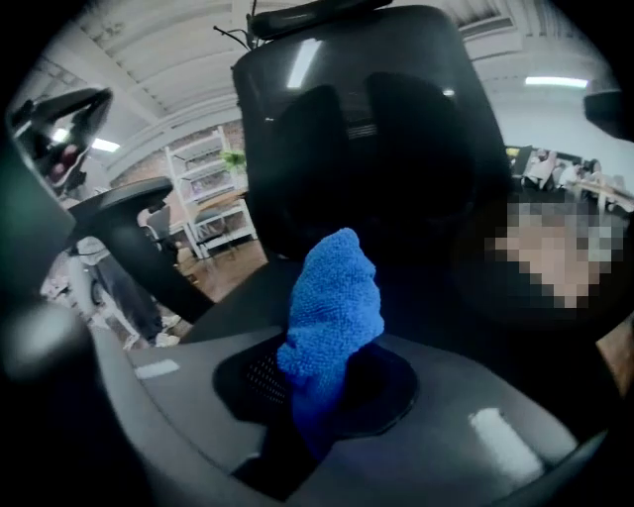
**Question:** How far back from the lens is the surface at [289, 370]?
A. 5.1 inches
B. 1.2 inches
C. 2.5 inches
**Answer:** C.

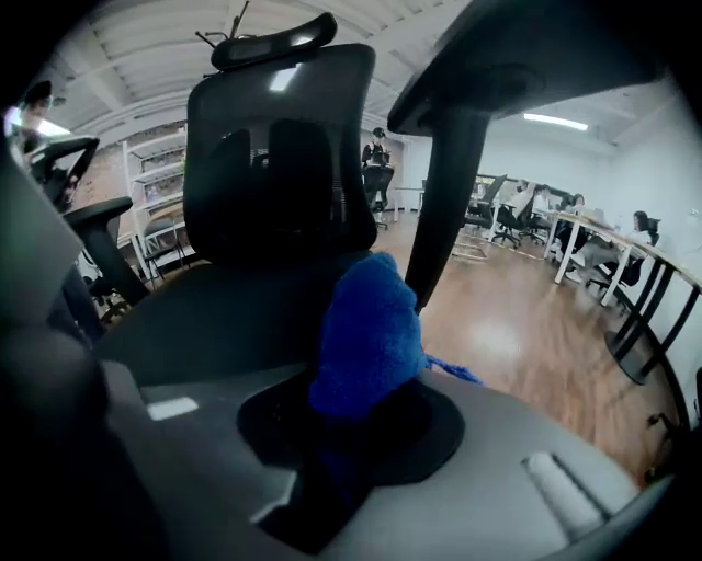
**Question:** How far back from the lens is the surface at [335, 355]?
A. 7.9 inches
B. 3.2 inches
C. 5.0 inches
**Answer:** B.

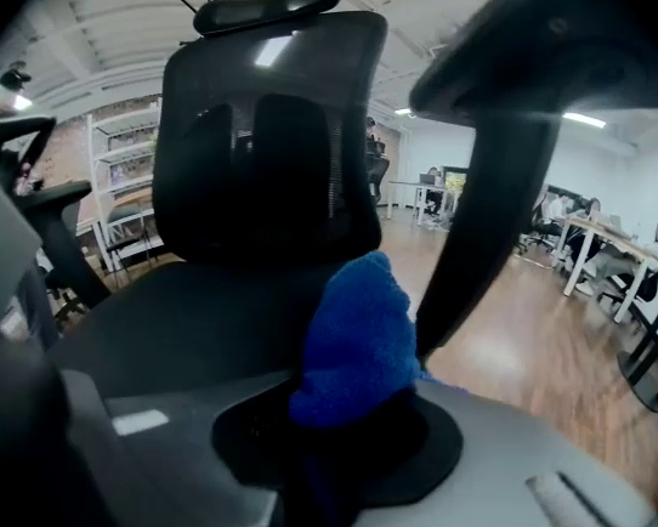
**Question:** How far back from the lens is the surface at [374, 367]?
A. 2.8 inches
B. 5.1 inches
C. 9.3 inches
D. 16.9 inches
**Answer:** A.

